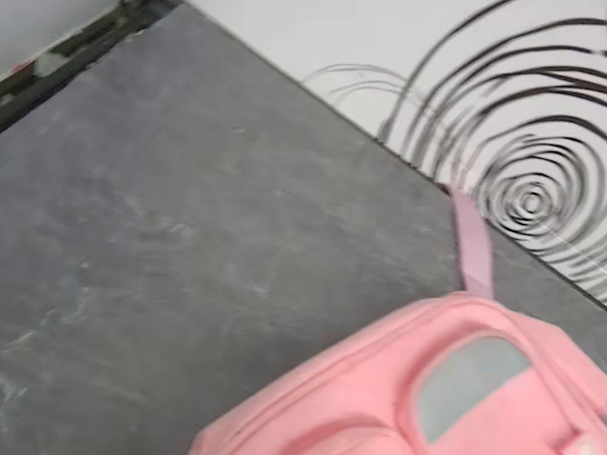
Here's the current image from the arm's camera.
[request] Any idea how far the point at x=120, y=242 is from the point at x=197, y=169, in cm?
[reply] Approximately 10 centimeters.
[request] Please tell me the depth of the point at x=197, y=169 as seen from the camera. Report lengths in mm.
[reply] Maybe 420 millimeters.
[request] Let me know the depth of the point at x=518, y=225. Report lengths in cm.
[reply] I'd say 60 centimeters.
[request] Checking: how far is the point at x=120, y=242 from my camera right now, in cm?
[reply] Looks like 35 centimeters.
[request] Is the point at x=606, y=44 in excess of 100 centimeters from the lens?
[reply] No
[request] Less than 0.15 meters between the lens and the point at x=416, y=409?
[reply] No
